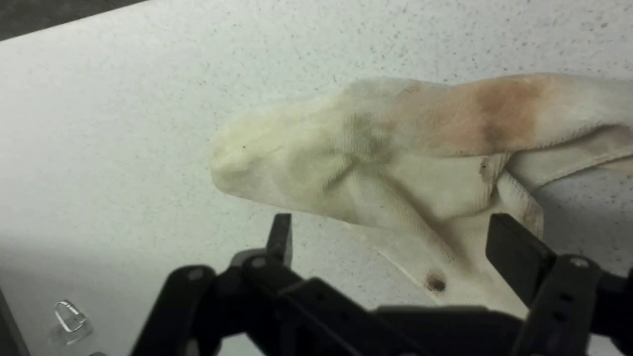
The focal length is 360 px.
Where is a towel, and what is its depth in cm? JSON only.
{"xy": [316, 158], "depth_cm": 25.9}
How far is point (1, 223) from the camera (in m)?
0.54
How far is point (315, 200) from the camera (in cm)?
27.2
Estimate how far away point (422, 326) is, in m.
0.09
